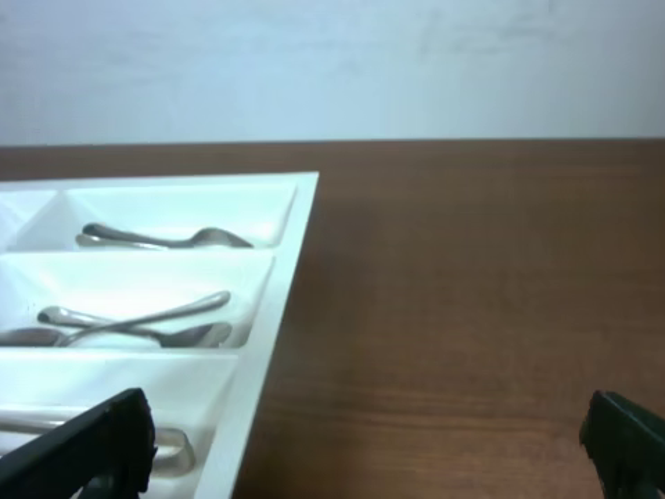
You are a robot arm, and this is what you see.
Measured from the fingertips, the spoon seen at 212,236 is 37.1 cm away.
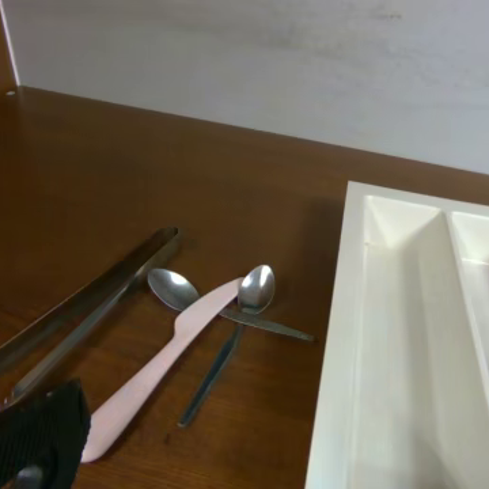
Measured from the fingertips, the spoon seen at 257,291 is 23.7 cm away.
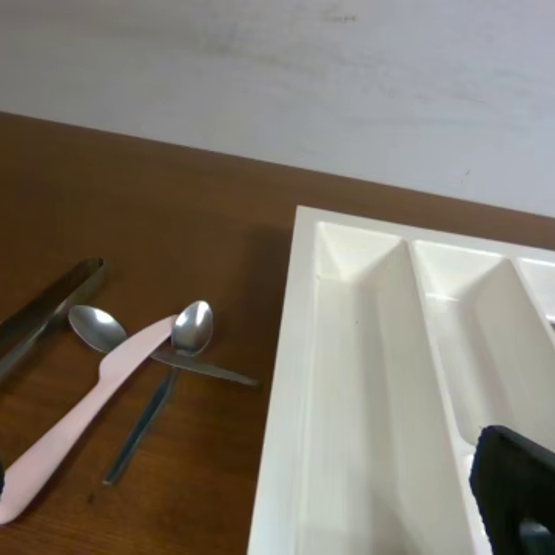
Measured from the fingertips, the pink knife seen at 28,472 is 19.8 cm away.
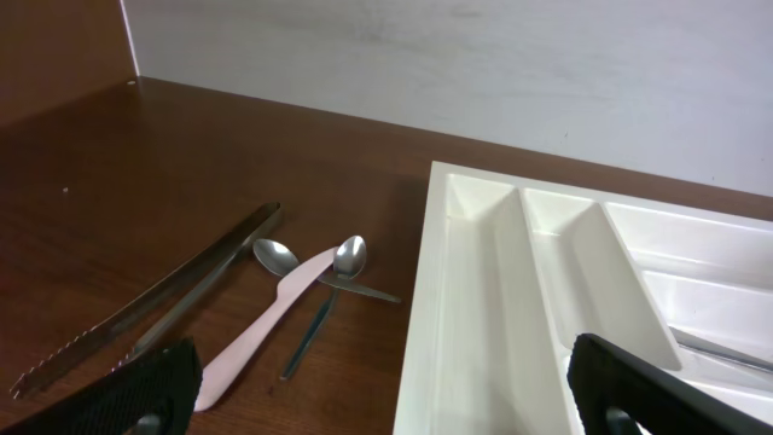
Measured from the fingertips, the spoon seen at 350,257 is 23.7 cm away.
